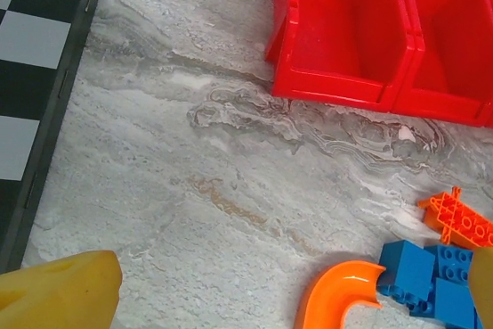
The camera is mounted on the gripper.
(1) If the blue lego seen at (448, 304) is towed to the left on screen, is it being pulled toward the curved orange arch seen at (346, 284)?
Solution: yes
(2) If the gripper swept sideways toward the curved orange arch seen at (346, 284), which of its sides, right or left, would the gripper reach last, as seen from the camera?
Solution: right
